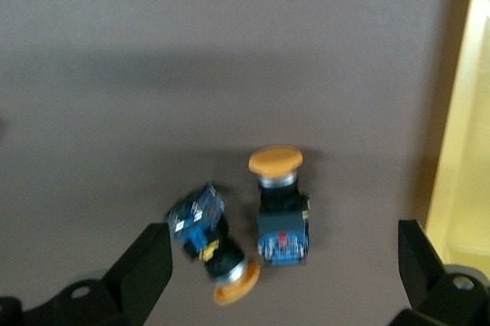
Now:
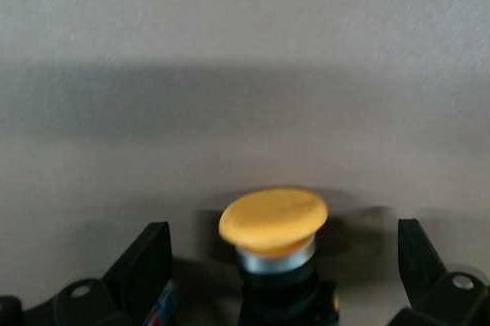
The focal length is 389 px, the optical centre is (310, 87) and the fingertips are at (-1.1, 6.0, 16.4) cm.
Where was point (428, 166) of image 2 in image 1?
[357, 128]
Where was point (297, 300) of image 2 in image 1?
[288, 200]
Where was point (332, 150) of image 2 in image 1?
[302, 115]
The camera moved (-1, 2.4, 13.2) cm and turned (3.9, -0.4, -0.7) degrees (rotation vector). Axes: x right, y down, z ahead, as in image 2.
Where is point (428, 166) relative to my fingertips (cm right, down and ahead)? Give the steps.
In image 1: (357, 128)
Lens distortion: small
Without the rotation = (357, 128) rotated by (-3.9, 0.4, 0.7) degrees = (360, 156)
Parallax in x = 360 - 428 = -68 px
Pixels from centre = 360 - 310 = 50 px
Depth = (focal length × move right - pixels from centre × move ahead) / parallax = (389 × (-1) - 50 × 13.2) / (-68) = (-389 - 660) / (-68) = -1049 / (-68) = 15.4 cm
Right of the camera = (x - centre x) × depth / focal length = (428 - 310) × 15.4 / 389 = 4.7 cm
Down from the camera = (y - centre y) × depth / focal length = (166 - 87) × 15.4 / 389 = 3.1 cm
Offset = (right, down, depth) - fingertips = (4.7, 3.1, 15.4) - (-1.1, 6.0, 16.4) = (5.8, -2.9, -1.0) cm
If I closed now, would that point be between the fingertips? no
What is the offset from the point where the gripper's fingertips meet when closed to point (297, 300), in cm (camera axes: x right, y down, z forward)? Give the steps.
In image 1: (288, 200)
Lens distortion: small
Without the rotation = (288, 200) rotated by (-3.9, 0.4, 0.7) degrees = (289, 229)
Parallax in y = 229 - 300 = -71 px
Pixels from centre = 229 - 87 = 142 px
Depth = (focal length × move down - pixels from centre × move ahead) / parallax = (389 × 2.4 - 142 × 13.2) / (-71) = (933.6 - 1874.4) / (-71) = -940.8 / (-71) = 13.3 cm
Right of the camera = (x - centre x) × depth / focal length = (297 - 310) × 13.3 / 389 = -0.4 cm
Down from the camera = (y - centre y) × depth / focal length = (300 - 87) × 13.3 / 389 = 7.3 cm
Offset = (right, down, depth) - fingertips = (-0.4, 7.3, 13.3) - (-1.1, 6.0, 16.4) = (0.7, 1.3, -3.1) cm
If I closed now, would that point be between the fingertips? maybe
